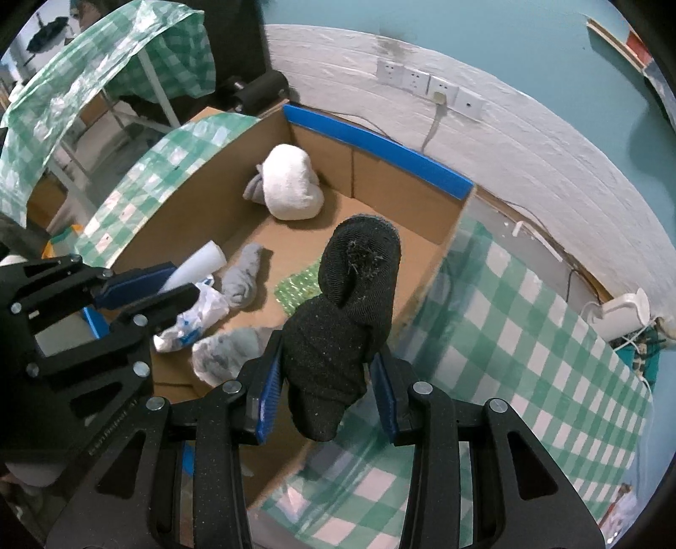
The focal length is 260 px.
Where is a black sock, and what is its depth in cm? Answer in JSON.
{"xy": [336, 332], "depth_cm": 9.2}
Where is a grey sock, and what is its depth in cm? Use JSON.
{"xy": [238, 283], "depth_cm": 25.1}
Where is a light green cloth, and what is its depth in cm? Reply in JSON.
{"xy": [489, 332], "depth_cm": 24.1}
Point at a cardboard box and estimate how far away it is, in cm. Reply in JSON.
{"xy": [364, 172], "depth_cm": 27.1}
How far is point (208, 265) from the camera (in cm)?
14.8
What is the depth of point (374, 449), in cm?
20.1
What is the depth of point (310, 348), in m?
0.093
